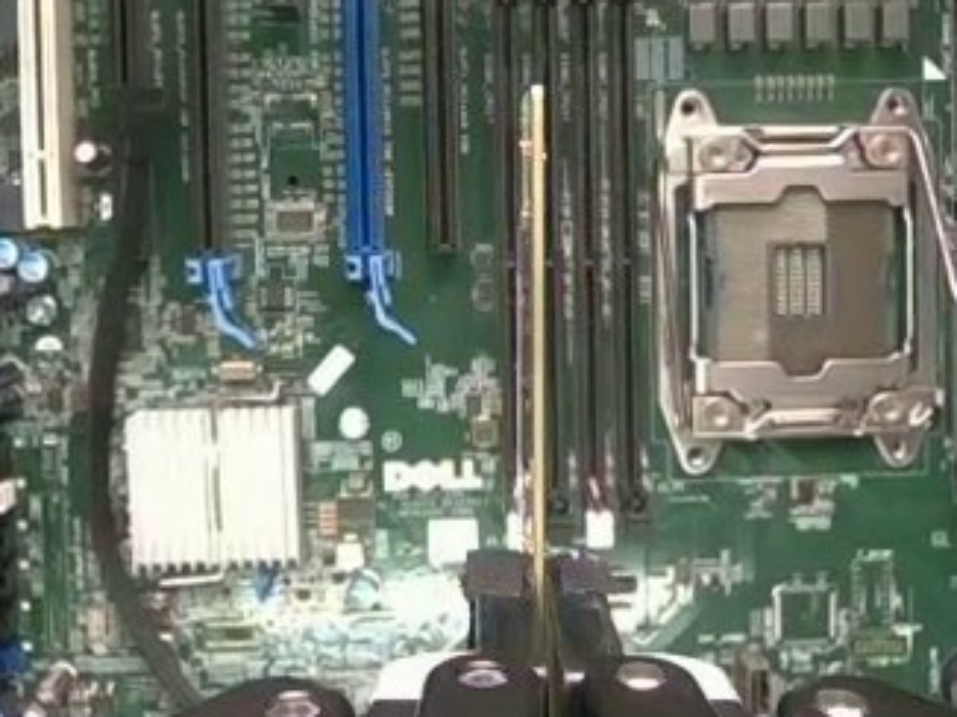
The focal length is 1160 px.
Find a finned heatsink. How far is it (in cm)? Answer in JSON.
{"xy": [212, 489], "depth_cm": 30.4}
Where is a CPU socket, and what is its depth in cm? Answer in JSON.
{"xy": [799, 280], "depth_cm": 31.1}
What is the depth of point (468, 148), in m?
0.31
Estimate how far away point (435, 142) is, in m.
0.31
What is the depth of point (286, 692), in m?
0.10
